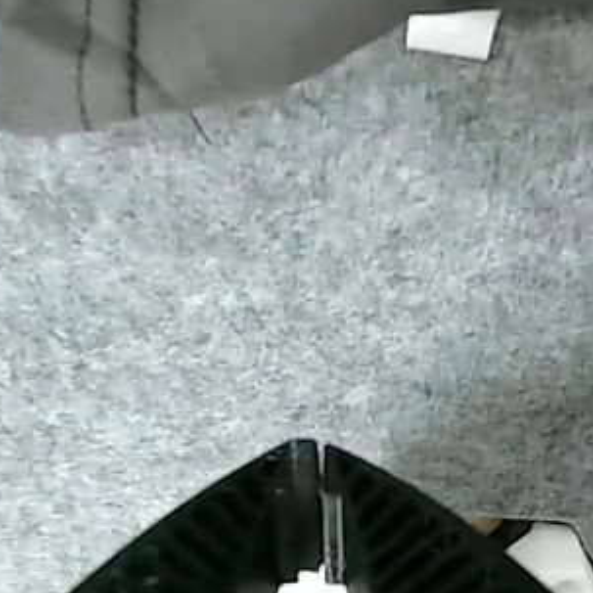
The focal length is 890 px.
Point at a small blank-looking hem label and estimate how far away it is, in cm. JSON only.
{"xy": [451, 34], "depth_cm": 14.8}
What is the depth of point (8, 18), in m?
0.12
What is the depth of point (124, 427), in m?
0.20
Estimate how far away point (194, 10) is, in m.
0.12
